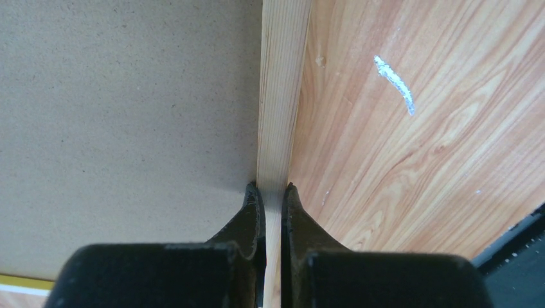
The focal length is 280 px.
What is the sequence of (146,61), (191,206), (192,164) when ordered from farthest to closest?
(191,206)
(192,164)
(146,61)

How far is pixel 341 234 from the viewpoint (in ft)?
0.624

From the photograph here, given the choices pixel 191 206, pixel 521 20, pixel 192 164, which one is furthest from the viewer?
pixel 191 206

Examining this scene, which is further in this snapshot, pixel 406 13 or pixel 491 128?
pixel 491 128

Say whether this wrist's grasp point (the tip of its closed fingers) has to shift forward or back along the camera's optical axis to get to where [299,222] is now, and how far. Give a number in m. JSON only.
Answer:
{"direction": "back", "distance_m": 0.057}

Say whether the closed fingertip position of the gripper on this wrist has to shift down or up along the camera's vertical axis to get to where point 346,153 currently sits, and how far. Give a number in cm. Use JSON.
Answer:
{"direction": "up", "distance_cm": 1.9}

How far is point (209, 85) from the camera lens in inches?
5.08

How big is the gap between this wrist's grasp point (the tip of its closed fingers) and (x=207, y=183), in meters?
0.046

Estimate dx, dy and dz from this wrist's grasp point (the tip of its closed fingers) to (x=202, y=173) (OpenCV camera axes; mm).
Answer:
(-43, -7, 16)

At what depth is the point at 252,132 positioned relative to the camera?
0.143 m

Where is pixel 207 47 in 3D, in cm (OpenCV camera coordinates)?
(-3.0, -4.7, 11.8)

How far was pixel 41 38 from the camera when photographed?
0.125 meters

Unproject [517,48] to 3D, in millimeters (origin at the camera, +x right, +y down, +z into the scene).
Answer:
(93, -42, 106)

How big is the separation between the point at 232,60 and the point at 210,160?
62mm

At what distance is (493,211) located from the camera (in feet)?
0.537

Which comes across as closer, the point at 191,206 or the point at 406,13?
the point at 406,13

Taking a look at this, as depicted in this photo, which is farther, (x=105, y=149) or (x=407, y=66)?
(x=105, y=149)

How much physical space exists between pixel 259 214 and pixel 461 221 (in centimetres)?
14.1

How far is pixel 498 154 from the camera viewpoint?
138 millimetres

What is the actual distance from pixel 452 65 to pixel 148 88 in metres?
0.136

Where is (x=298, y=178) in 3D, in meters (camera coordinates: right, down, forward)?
(0.012, 0.013, 0.160)

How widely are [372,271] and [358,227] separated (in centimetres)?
16.0

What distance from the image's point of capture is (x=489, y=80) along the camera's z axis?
0.115 meters

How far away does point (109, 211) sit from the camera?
0.652 feet

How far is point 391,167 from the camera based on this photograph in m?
0.149

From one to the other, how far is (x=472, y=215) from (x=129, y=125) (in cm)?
20.6

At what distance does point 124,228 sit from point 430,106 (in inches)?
8.61
